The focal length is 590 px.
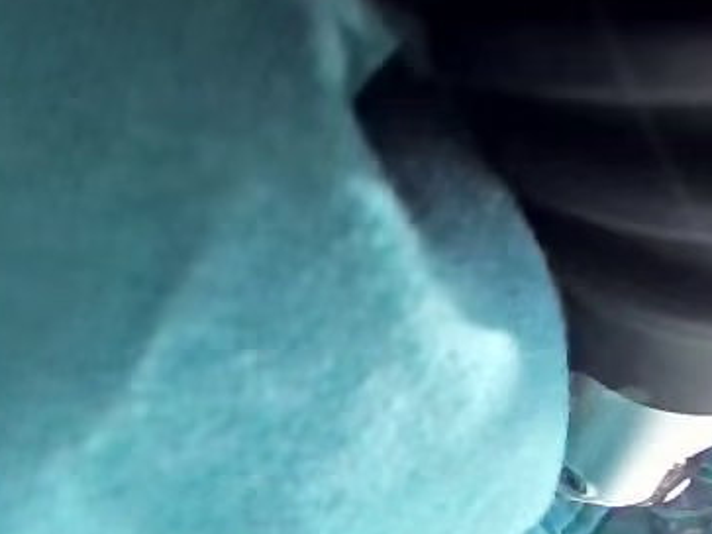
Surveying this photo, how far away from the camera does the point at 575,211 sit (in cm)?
6.8

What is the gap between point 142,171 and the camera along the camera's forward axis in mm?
54

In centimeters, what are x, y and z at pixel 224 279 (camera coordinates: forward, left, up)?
(5.6, 1.2, -0.1)

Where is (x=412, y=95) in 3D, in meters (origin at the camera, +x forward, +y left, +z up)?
(0.064, -0.006, 0.018)

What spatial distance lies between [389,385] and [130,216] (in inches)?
1.19

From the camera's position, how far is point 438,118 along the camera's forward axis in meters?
0.066

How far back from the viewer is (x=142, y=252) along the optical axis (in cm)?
5.4

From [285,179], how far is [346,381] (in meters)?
0.021

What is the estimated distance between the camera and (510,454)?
70 mm

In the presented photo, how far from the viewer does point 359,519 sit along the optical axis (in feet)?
0.218

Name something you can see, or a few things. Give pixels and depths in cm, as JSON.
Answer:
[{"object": "cloth", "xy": [48, 336], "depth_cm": 5.2}]

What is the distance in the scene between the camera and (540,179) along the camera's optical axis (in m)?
0.067

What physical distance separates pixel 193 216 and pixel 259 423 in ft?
0.070

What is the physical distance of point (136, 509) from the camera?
57 mm

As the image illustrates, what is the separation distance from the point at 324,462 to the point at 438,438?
0.013m
